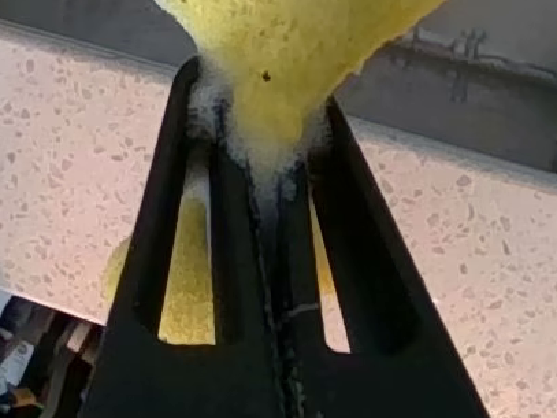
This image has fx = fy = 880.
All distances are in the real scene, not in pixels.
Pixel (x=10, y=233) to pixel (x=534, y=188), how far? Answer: About 19.5 cm apart.
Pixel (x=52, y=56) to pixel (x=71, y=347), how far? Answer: About 81.1 cm apart.
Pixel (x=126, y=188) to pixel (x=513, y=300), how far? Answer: About 14.3 cm apart.
